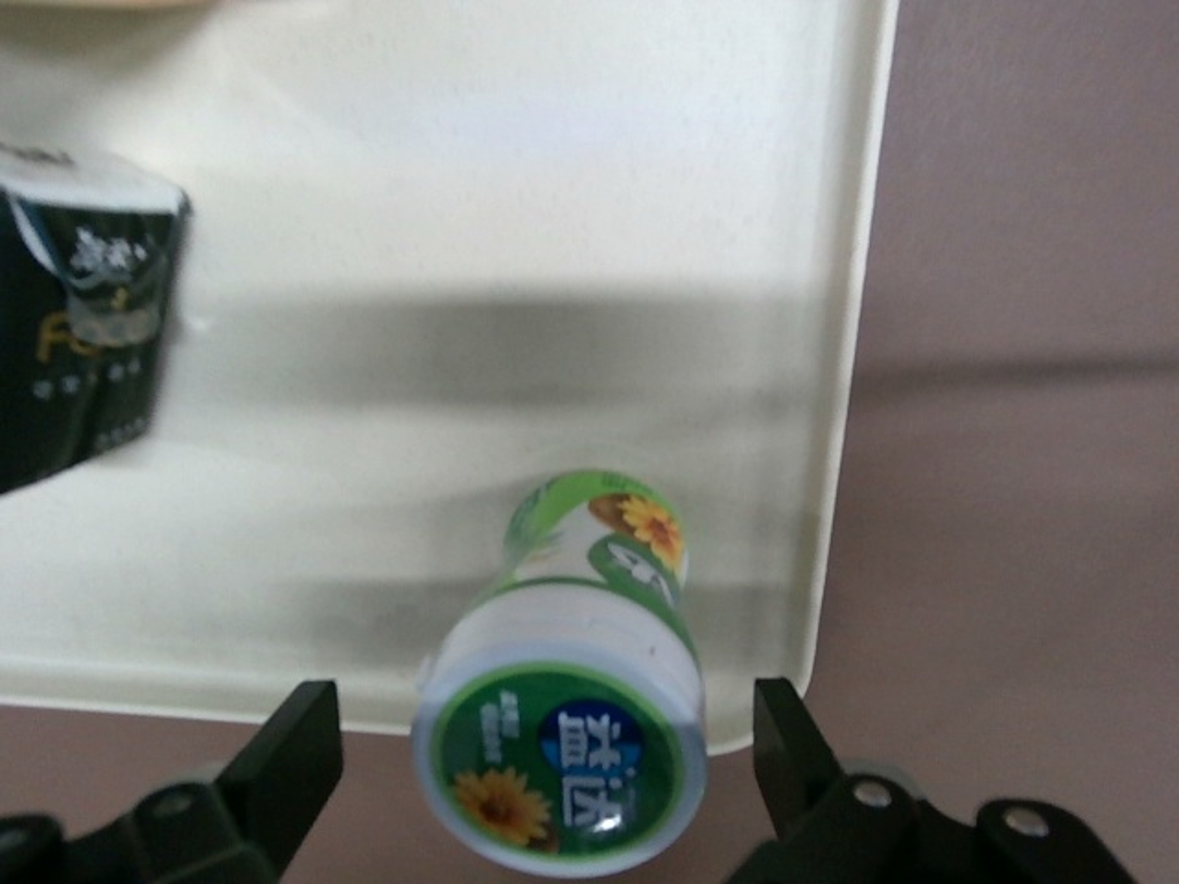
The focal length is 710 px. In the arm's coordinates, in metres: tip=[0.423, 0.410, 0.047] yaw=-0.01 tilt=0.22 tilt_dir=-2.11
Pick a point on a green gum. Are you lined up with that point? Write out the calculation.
Green gum: at (562, 721)
Spot straight below the gripper: (553, 686)
Gap right in the image ≈ 0.008 m
Gap up in the image ≈ 0.015 m (as if seen from straight overhead; perspective puts the point's pixel below the landing spot)
Image right, in the arm's axes = (cos(yaw), sin(yaw)) = (cos(-0.01), sin(-0.01)) = (1.000, -0.010)
Image up, in the arm's axes = (-sin(yaw), cos(yaw)) = (0.010, 1.000)
Move = gap right × image right + gap up × image up = 0.008 × (1.000, -0.010) + 0.015 × (0.010, 1.000) = (0.008, 0.015) m
New position = tip + move = (0.423, 0.410) + (0.008, 0.015) = (0.431, 0.425) m
Distance to move = √(0.008² + 0.015²) = 0.017 m
Lined up (within 0.02 m)? 0.017 < 0.02, so yes
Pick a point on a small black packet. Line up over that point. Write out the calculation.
Small black packet: at (81, 314)
Spot straight below the gripper: (553, 686)
Gap right in the image ≈ -0.106 m
Gap up in the image ≈ 0.080 m
Image right, in the arm's axes = (cos(yaw), sin(yaw)) = (cos(-0.01), sin(-0.01)) = (1.000, -0.010)
Image up, in the arm's axes = (-sin(yaw), cos(yaw)) = (0.010, 1.000)
Move = gap right × image right + gap up × image up = -0.106 × (1.000, -0.010) + 0.080 × (0.010, 1.000) = (-0.105, 0.081) m
New position = tip + move = (0.423, 0.410) + (-0.105, 0.081) = (0.318, 0.491) m
Distance to move = √((-0.105)² + 0.081²) = 0.133 m
Lined up before the move (within 0.02 m)? 0.133 ≥ 0.02, so no
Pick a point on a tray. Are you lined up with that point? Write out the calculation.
Tray: at (461, 221)
Spot straight below the gripper: (553, 686)
Gap right in the image ≈ -0.029 m
Gap up in the image ≈ 0.097 m
Image right, in the arm's axes = (cos(yaw), sin(yaw)) = (cos(-0.01), sin(-0.01)) = (1.000, -0.010)
Image up, in the arm's axes = (-sin(yaw), cos(yaw)) = (0.010, 1.000)
Move = gap right × image right + gap up × image up = -0.029 × (1.000, -0.010) + 0.097 × (0.010, 1.000) = (-0.028, 0.097) m
New position = tip + move = (0.423, 0.410) + (-0.028, 0.097) = (0.395, 0.507) m
Distance to move = √((-0.028)² + 0.097²) = 0.101 m
Lined up (within 0.02 m)? 0.101 ≥ 0.02, so no
